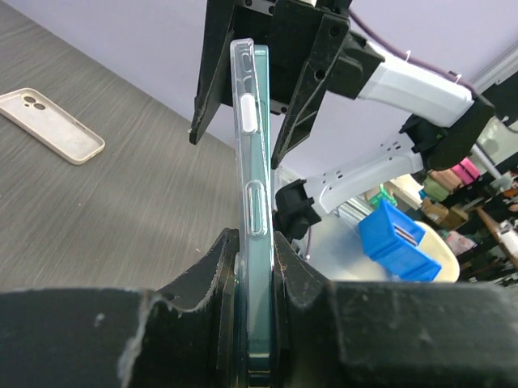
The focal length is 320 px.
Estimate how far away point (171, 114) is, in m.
0.743
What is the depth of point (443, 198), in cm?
430.9
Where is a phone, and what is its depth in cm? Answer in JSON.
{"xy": [261, 210], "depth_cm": 10.2}
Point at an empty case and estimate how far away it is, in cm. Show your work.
Pixel: (50, 125)
Edge pixels: (6, 93), (94, 155)
Span in pixels = √((94 - 6)² + (155 - 93)²) = 108 px
Real span ≈ 15.8 cm
Distance = focal length · real span / span in pixels = 320 · 15.8 / 108 = 46.8 cm
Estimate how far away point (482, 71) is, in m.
0.718
